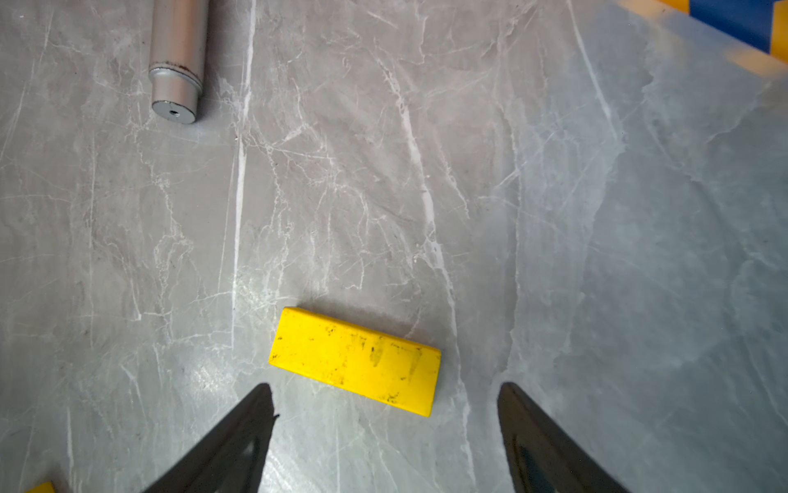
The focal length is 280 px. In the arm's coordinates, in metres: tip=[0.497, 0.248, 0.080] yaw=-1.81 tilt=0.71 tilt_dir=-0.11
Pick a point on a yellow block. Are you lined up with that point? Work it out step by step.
Yellow block: at (354, 358)
Going straight down, the gripper lands at: (397, 370)
Offset right in the picture ≈ -0.023 m
Offset up in the picture ≈ 0.006 m
Picture right, in the arm's axes = (cos(yaw), sin(yaw)) = (cos(-1.81), sin(-1.81)) = (-0.237, -0.972)
Picture up, in the arm's axes = (-sin(yaw), cos(yaw)) = (0.972, -0.237)
Move = offset right * picture right + offset up * picture up = -0.023 * (-0.237, -0.972) + 0.006 * (0.972, -0.237) = (0.011, 0.021) m
Goal = tip + move = (0.497, 0.248) + (0.011, 0.021) = (0.508, 0.269) m
Length of the move = sqrt(0.011^2 + 0.021^2) = 0.024 m
Lined up (within 0.02 m)? 0.024 >= 0.02, so no
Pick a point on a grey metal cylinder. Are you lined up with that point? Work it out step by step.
Grey metal cylinder: at (176, 65)
Going straight down, the gripper lands at: (397, 370)
Offset right in the picture ≈ -0.146 m
Offset up in the picture ≈ 0.176 m
Picture right, in the arm's axes = (cos(yaw), sin(yaw)) = (cos(-1.81), sin(-1.81)) = (-0.237, -0.972)
Picture up, in the arm's axes = (-sin(yaw), cos(yaw)) = (0.972, -0.237)
Move = offset right * picture right + offset up * picture up = -0.146 * (-0.237, -0.972) + 0.176 * (0.972, -0.237) = (0.206, 0.100) m
Goal = tip + move = (0.497, 0.248) + (0.206, 0.100) = (0.703, 0.348) m
Length of the move = sqrt(0.206^2 + 0.100^2) = 0.229 m
Lined up (within 0.02 m)? 0.229 >= 0.02, so no
